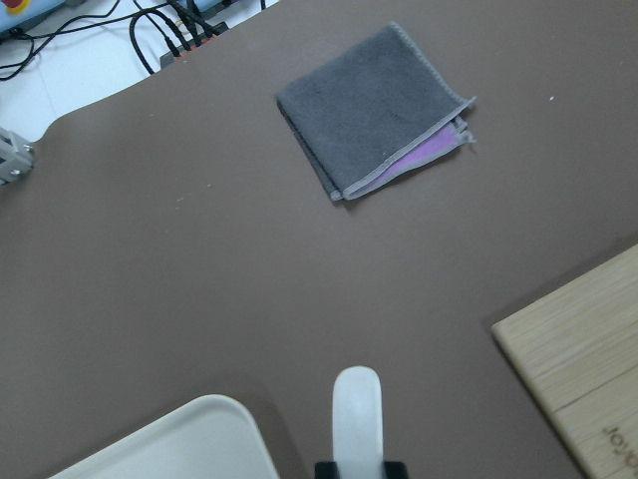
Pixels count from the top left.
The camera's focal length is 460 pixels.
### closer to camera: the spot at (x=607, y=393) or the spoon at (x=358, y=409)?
the spoon at (x=358, y=409)

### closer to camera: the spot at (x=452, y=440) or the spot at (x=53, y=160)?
the spot at (x=452, y=440)

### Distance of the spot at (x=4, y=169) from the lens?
0.418 m

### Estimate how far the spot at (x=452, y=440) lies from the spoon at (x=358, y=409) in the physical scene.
0.190 m

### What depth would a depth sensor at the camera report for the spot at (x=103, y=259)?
0.397 m

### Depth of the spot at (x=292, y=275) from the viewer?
0.365 m

